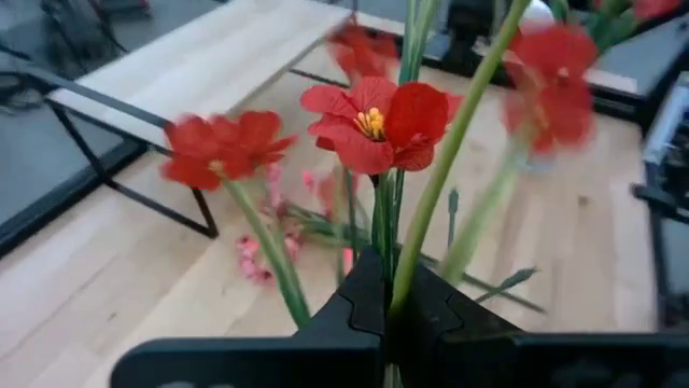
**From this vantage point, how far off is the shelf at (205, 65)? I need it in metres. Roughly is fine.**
~0.45 metres

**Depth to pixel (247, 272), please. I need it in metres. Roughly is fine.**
~0.42 metres

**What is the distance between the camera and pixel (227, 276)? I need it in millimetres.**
~419 millimetres

